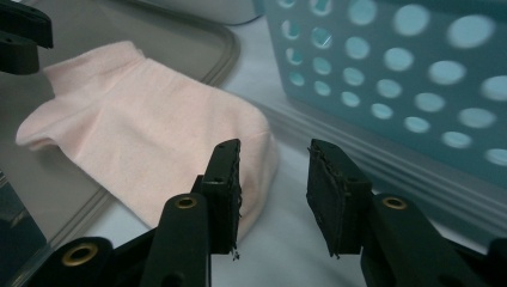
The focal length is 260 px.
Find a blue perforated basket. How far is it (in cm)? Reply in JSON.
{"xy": [395, 62], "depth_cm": 9.2}
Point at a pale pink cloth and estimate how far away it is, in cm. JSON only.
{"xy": [134, 120], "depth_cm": 16.1}
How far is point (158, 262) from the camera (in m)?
0.05
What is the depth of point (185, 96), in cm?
15.7
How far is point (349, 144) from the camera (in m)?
0.14
